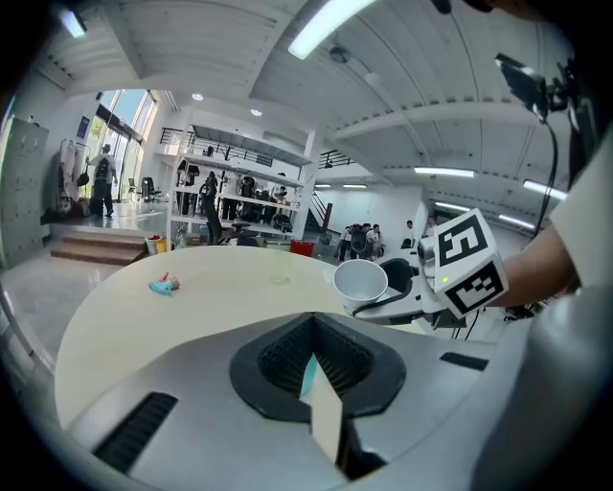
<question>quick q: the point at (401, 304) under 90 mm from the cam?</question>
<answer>No.</answer>
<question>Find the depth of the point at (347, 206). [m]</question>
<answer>About 5.404 m.</answer>
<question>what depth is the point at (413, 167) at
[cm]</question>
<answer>About 308.0 cm.</answer>
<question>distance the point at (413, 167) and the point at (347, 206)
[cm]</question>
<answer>About 272.0 cm.</answer>
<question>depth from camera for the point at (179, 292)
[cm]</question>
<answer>About 29.7 cm.</answer>
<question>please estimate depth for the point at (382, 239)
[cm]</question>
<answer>About 472.4 cm.</answer>
